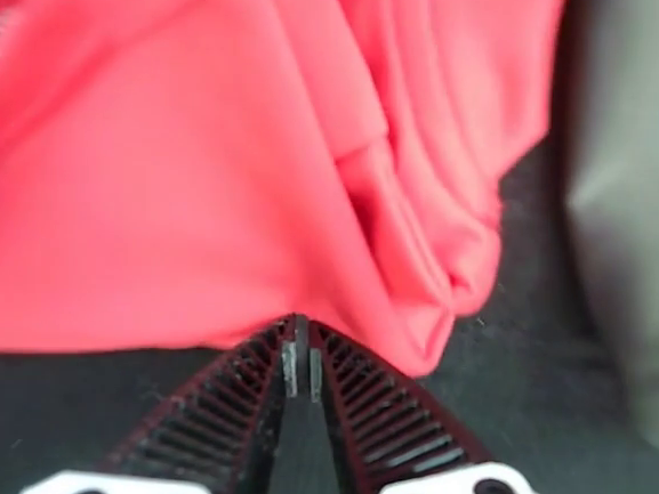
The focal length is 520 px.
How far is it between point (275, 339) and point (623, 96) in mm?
100

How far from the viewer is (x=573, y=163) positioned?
0.440 feet

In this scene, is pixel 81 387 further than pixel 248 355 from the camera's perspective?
Yes

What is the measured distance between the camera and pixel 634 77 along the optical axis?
12.0 centimetres

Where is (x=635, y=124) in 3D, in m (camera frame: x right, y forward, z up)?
(0.073, 0.124, 0.029)

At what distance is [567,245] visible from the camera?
14.6 centimetres

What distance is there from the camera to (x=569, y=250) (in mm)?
146

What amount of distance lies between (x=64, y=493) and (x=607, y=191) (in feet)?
0.433

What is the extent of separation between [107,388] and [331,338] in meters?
0.078

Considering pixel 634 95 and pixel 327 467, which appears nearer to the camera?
pixel 634 95

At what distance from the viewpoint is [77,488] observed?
7.5 centimetres

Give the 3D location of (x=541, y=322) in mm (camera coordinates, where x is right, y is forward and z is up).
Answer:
(62, 153, -22)

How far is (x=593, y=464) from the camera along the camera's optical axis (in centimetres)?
17.0

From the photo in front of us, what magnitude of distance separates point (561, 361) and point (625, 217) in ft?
0.163

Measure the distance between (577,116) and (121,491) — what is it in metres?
0.126

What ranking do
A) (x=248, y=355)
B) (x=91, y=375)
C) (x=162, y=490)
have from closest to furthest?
(x=162, y=490)
(x=248, y=355)
(x=91, y=375)

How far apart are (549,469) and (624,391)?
0.116 feet

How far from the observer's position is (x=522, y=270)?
0.148 meters

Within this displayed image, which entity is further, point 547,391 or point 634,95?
point 547,391

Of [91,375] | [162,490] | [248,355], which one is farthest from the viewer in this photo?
[91,375]

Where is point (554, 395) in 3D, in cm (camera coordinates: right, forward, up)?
(7.0, 16.1, -4.6)

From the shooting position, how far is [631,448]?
16.8cm

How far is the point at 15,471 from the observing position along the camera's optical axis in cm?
16.5
